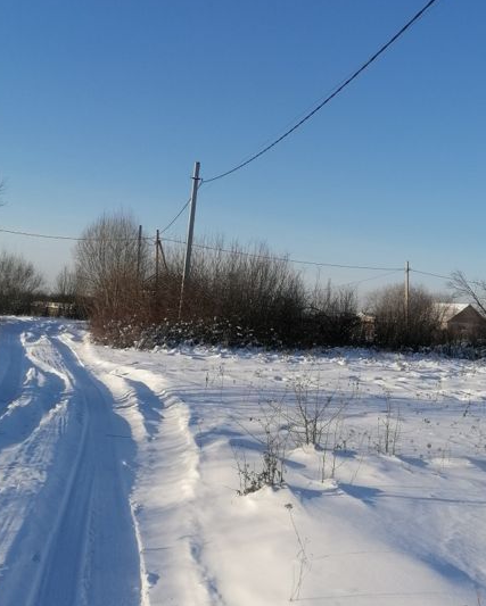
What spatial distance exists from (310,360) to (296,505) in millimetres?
16718

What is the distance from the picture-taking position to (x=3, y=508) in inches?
224

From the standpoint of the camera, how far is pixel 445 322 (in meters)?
32.1

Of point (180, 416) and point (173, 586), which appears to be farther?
point (180, 416)

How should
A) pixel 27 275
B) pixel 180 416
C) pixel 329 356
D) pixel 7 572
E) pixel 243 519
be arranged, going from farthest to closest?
pixel 27 275
pixel 329 356
pixel 180 416
pixel 243 519
pixel 7 572

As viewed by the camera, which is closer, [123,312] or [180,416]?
[180,416]

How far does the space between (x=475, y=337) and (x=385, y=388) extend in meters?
18.5

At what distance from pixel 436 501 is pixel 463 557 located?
114cm

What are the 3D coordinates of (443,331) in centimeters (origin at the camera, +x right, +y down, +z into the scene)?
(1005, 141, 3111)

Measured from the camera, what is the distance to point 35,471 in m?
6.95

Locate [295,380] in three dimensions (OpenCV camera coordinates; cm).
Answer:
(132, 191, 1569)

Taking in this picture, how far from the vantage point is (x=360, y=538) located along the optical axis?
4539mm

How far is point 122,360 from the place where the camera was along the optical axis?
21.0 meters

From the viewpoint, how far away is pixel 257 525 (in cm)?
523

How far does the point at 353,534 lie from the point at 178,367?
14229 millimetres

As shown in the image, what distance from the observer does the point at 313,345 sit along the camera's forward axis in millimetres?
27554

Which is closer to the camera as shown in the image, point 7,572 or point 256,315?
point 7,572

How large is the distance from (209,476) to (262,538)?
2.07 metres

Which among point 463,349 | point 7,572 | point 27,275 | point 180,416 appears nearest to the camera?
point 7,572

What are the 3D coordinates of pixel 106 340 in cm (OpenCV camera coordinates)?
(-603, 163, 2812)

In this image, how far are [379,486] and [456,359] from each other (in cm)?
2279

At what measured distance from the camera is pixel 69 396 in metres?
12.9

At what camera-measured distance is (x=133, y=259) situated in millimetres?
33771
